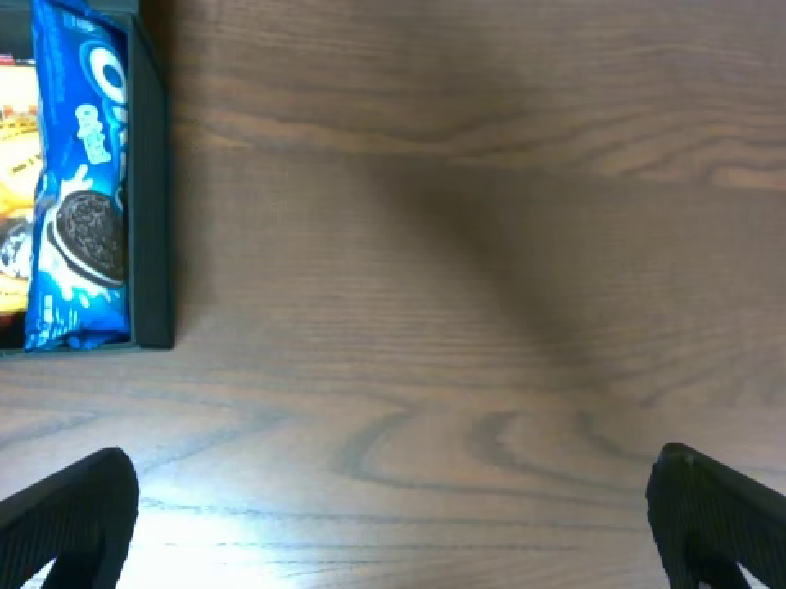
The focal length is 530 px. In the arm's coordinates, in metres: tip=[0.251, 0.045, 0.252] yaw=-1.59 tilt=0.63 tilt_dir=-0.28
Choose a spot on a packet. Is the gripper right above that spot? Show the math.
Packet: pixel (77, 287)
Going straight down, the gripper lands at: (314, 414)
Offset right in the picture ≈ -0.115 m
Offset up in the picture ≈ 0.062 m
Picture right, in the arm's axes = (cos(yaw), sin(yaw)) = (cos(-1.59), sin(-1.59)) = (-0.019, -1.000)
Picture up, in the arm's axes = (-sin(yaw), cos(yaw)) = (1.000, -0.019)
Move = offset right × picture right + offset up × picture up = -0.115 × (-0.019, -1.000) + 0.062 × (1.000, -0.019) = (0.064, 0.114) m
Target = tip + move = (0.251, 0.045) + (0.064, 0.114) = (0.315, 0.159) m
Length of the move = √(0.064² + 0.114²) = 0.131 m
Lined up (within 0.02 m)? 0.131 ≥ 0.02, so no
